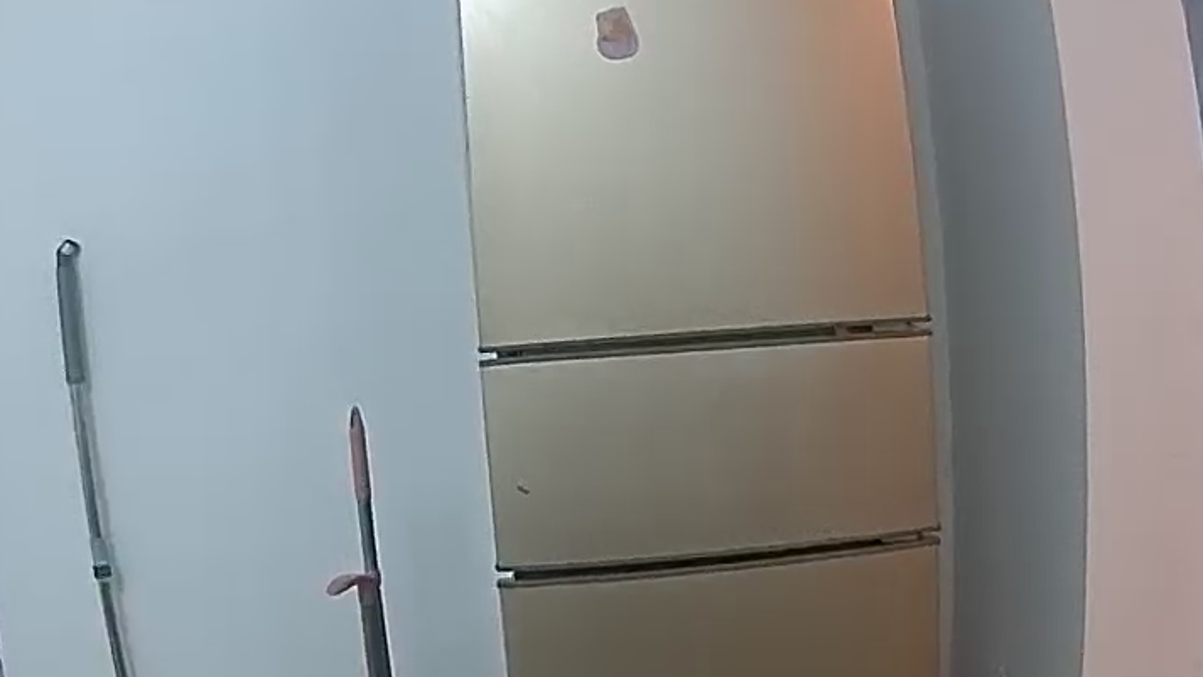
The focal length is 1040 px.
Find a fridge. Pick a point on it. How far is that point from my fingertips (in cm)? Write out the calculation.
Where the fingertips would meet: pixel (568, 673), depth ≈ 13.1 cm
Fridge: pixel (706, 372), depth ≈ 115.3 cm
Forward = object depth - fingertip depth = 115.3 - 13.1 = 102.2 cm
Right of the fingertips ≈ 15.2 cm
Down from the fingertips ≈ -6.9 cm
Total distance = √(forward² + right² + down²) = √(102.2² + 15.2² + (-6.9)²) = 103.6 cm
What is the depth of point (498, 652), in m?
1.670
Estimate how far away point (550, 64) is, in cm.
113.0
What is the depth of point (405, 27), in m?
1.624
